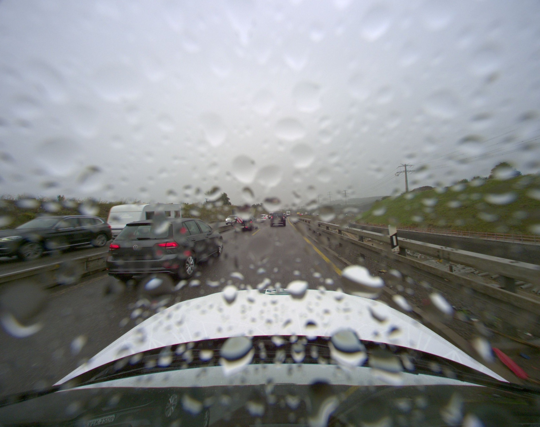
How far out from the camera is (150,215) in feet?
47.1

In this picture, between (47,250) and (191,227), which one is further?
(47,250)

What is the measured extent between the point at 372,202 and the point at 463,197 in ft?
271

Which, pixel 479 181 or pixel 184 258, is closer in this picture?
pixel 184 258

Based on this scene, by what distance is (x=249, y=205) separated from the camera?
55.7 ft

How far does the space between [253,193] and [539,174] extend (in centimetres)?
7716

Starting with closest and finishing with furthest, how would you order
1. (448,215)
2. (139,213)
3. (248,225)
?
(139,213), (248,225), (448,215)

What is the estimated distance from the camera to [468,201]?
59442 mm

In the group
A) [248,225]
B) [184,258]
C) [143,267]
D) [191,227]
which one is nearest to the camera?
[143,267]

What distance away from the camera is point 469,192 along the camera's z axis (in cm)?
6827

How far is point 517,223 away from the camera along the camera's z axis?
128 feet

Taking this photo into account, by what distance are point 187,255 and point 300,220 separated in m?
18.1

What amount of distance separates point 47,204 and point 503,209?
7906 cm

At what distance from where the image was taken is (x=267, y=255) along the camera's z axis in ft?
23.6

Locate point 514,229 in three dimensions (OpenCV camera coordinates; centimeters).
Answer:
(4556, 318, 3821)

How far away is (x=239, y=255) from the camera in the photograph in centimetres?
733

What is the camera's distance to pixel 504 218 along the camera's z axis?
140 feet

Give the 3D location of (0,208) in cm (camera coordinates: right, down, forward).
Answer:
(-2265, -29, 1675)

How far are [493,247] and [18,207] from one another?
6720cm

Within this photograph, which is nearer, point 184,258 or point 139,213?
point 184,258

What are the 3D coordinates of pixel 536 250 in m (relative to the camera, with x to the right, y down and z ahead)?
(40.66, 5.83, 31.33)

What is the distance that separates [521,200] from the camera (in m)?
44.1

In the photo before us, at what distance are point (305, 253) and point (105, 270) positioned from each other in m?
5.65
